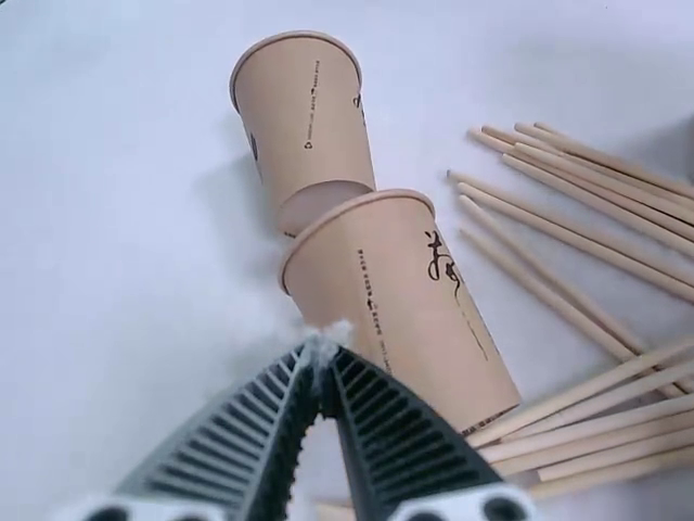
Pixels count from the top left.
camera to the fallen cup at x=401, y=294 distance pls 0.164 metres
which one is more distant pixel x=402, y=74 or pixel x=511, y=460 pixel x=402, y=74
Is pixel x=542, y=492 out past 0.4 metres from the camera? no
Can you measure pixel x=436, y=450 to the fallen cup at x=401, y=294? 0.077 metres
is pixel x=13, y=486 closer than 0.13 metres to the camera no
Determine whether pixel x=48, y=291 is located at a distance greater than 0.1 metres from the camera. yes
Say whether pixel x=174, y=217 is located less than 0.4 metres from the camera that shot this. yes
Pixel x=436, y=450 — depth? 0.091 metres
